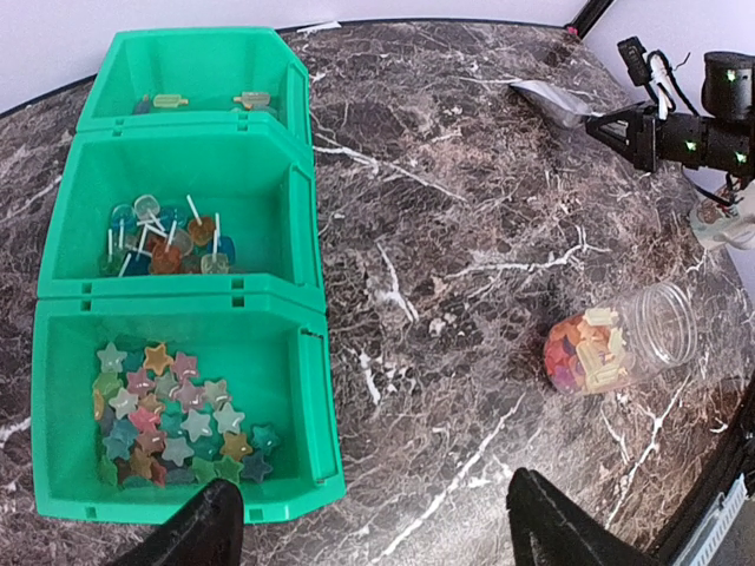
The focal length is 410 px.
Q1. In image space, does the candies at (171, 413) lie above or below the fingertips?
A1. Above.

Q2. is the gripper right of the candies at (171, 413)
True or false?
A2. True.

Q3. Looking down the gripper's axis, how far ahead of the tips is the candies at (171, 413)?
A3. 124 mm.

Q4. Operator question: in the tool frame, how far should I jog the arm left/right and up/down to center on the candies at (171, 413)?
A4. Left: 137 mm; down: 92 mm.

